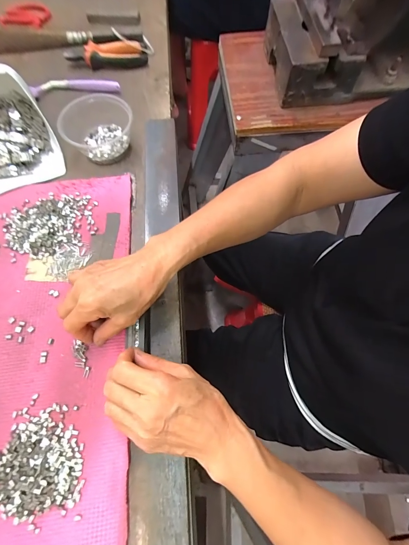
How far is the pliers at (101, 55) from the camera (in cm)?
51.0
